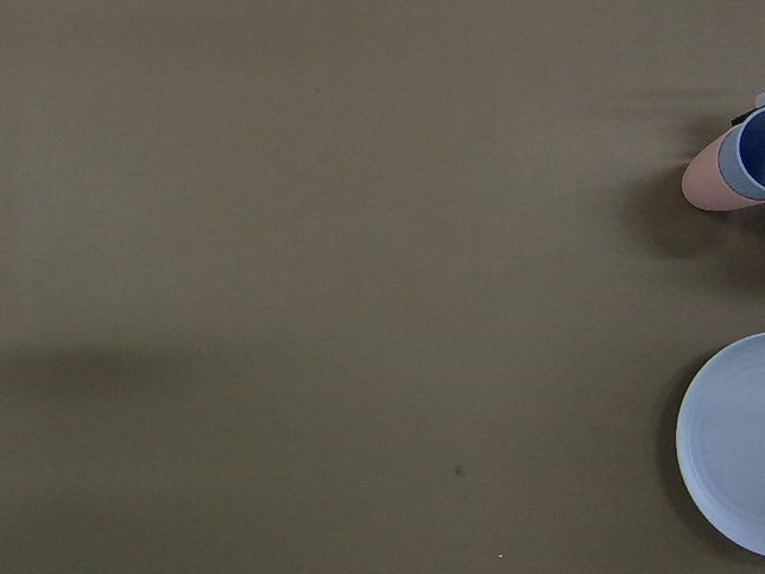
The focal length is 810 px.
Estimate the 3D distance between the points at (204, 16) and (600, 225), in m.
0.483
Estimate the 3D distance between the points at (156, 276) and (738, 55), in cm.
67.2
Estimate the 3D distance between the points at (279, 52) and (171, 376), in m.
0.366
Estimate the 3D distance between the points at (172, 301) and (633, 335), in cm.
48.3
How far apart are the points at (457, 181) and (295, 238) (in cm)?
18.5
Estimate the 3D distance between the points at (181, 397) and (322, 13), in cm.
44.0
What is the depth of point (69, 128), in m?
0.879
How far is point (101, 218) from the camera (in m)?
0.870
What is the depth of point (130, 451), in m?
0.840
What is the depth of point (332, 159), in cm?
87.5
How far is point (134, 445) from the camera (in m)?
0.840
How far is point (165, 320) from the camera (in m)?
0.851
